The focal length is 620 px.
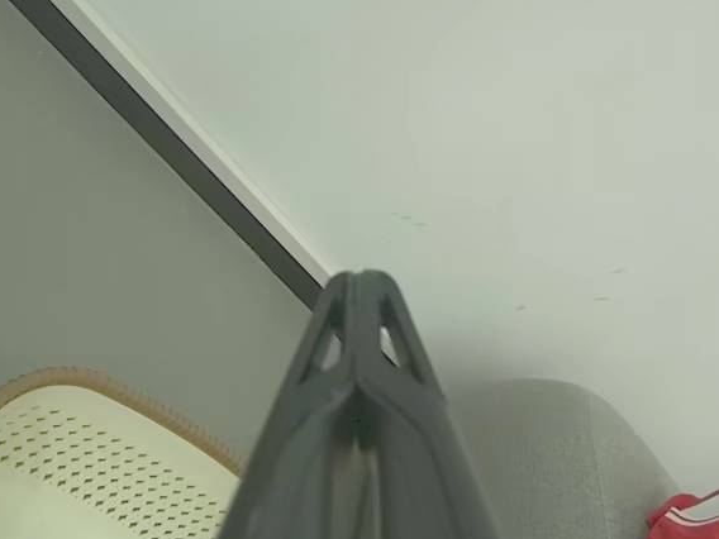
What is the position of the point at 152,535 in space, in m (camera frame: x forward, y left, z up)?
(0.524, 0.179, -0.232)

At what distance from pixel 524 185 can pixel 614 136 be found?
0.342 feet

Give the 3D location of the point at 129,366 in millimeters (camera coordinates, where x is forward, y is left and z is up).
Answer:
(606, 228, -97)

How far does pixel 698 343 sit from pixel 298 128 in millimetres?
579

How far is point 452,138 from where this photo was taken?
25.88 inches

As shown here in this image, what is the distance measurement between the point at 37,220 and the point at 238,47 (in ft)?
0.869

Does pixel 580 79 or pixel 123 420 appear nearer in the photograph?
pixel 123 420

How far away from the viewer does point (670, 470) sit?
953 millimetres

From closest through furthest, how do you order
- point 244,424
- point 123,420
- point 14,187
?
point 123,420
point 14,187
point 244,424

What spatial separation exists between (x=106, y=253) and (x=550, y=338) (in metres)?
0.560

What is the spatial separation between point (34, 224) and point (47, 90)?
164mm

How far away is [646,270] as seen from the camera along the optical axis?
729 millimetres

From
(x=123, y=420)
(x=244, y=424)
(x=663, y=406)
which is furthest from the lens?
(x=663, y=406)

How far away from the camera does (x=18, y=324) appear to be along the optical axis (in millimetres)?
530

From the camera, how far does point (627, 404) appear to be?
875mm

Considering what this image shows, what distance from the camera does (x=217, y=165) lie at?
2.345ft

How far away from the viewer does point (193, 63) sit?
644 millimetres

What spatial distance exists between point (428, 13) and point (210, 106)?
0.841ft

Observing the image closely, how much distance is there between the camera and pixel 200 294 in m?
0.714

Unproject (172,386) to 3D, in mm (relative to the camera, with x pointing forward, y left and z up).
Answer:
(637, 194, -123)

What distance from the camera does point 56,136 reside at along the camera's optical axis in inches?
24.89

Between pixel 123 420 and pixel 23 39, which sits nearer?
pixel 123 420

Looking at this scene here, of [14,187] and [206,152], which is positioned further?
[206,152]
